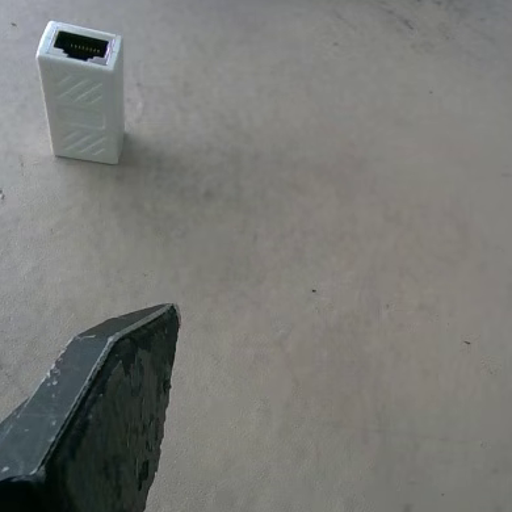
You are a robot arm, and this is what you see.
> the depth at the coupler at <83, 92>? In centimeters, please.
14.9 centimeters
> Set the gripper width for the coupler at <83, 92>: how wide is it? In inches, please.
0.9 inches
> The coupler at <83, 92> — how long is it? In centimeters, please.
4.0 centimeters
